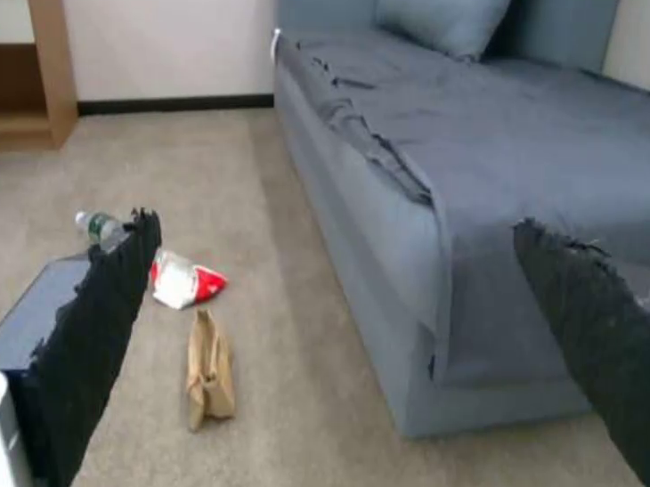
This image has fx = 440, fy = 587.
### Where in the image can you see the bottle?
(98, 224)

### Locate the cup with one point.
I can't see the cup here.

